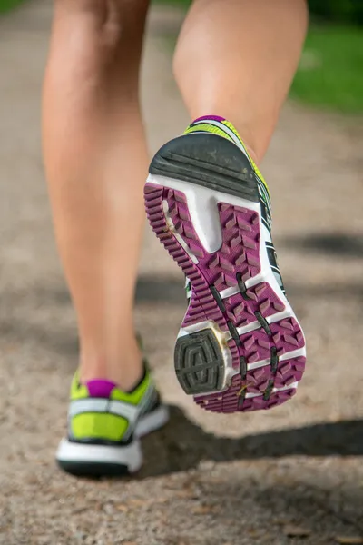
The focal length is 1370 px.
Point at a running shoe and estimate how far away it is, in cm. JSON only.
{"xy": [223, 272], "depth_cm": 119.2}
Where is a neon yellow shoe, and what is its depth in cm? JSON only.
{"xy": [109, 427], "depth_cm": 142.7}
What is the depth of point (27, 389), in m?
1.644
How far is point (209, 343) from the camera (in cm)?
121.8
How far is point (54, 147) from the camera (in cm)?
139.4
